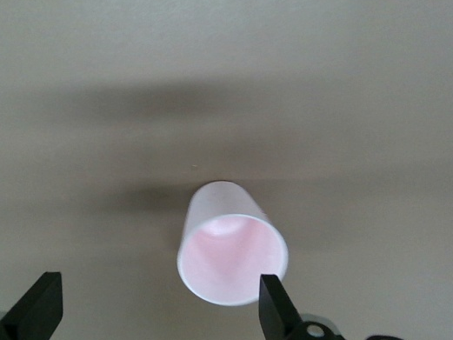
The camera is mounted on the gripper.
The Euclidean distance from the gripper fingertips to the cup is 16 centimeters.
